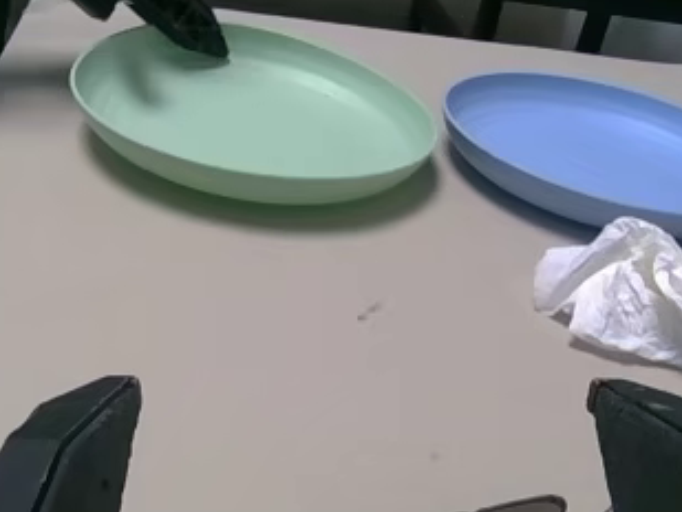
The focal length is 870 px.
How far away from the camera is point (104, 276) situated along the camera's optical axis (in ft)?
1.092

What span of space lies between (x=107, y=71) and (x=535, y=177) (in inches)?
9.27

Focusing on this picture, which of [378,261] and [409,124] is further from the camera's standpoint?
[409,124]

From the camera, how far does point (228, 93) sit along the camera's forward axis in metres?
0.519

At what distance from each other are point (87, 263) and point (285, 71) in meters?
0.265

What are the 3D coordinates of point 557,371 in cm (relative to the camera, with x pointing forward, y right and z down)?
(34.0, 8.3, 4.5)

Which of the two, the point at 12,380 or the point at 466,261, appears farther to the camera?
the point at 466,261

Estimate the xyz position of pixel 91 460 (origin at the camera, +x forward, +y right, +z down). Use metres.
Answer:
(0.100, -0.029, 0.024)

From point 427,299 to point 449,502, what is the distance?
11.6 centimetres

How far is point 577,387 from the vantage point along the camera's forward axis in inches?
13.11

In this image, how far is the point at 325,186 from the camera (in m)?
0.401

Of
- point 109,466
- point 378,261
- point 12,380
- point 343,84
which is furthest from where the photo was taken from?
point 343,84

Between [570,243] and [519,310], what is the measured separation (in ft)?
0.268

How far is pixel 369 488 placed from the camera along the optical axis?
26.4cm

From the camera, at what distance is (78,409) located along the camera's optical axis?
0.340 ft

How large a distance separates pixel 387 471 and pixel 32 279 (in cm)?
15.2

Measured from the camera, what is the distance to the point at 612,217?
0.433 meters

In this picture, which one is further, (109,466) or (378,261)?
(378,261)

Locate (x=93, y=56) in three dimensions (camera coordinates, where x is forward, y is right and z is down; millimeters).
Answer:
(473, -133, -108)

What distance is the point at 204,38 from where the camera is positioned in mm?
526

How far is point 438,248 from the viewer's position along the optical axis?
0.408 meters

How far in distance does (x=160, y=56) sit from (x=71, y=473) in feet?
1.521

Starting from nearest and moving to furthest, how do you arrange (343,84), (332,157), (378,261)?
(378,261) < (332,157) < (343,84)
